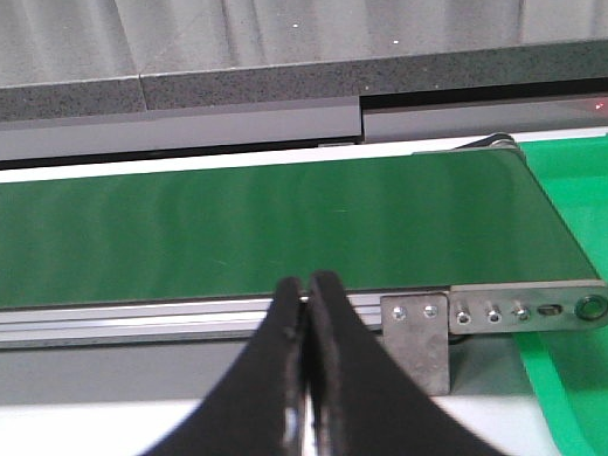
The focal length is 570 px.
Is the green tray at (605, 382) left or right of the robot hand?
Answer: right
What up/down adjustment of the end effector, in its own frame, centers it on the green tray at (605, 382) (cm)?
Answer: 15.0 down
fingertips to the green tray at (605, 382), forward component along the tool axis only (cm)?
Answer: 15.4
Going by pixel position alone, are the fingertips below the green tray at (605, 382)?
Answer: no
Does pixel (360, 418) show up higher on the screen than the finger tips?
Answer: no
